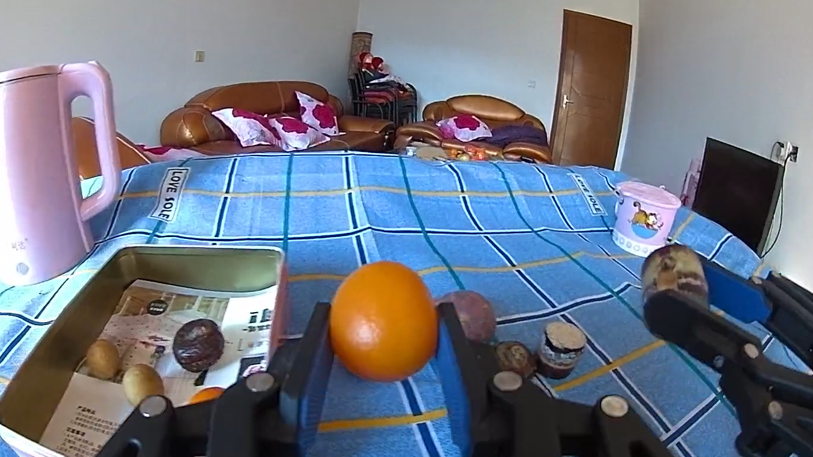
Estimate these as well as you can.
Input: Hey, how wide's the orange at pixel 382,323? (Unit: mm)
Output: Around 32 mm across.
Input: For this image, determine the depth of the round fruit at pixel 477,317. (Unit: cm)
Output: The round fruit at pixel 477,317 sits about 21.7 cm away.
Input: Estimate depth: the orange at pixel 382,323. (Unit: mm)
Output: The orange at pixel 382,323 sits about 100 mm away.
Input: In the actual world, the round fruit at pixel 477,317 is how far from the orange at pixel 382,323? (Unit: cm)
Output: ~13.5 cm
